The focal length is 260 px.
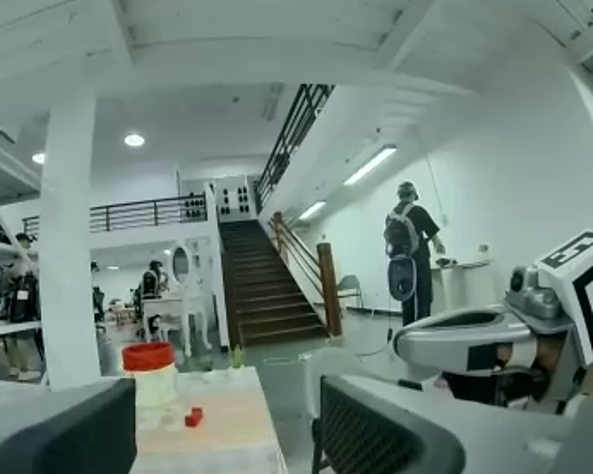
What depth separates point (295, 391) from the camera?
184.6 centimetres

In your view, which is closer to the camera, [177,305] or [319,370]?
[319,370]

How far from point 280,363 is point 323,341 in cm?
85.9

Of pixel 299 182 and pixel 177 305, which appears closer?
pixel 177 305

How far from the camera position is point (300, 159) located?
163.24 inches

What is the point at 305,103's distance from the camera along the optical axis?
420.9 centimetres

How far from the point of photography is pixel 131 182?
6.482 m

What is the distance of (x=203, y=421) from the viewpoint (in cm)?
57.8

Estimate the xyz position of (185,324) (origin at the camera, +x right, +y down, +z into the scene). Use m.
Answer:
(-1.345, 1.104, 2.893)

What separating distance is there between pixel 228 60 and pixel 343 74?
90.2 cm

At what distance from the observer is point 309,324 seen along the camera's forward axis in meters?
3.771

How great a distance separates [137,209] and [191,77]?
6.164 m

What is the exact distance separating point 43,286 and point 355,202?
479.5cm

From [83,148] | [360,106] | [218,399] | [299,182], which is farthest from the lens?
[299,182]

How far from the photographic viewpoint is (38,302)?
0.974m

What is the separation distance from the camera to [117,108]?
4.791 meters

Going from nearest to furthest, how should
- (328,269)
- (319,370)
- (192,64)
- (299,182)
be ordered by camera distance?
1. (319,370)
2. (192,64)
3. (328,269)
4. (299,182)

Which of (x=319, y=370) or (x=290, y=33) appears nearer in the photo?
(x=319, y=370)

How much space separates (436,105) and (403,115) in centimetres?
42.3

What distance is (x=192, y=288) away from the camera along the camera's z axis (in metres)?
3.319

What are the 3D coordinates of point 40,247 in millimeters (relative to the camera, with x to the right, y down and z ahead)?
(-1377, 37, 966)

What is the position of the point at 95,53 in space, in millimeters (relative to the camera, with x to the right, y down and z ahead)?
(-1356, -1398, 1287)

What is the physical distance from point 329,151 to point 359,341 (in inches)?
99.57
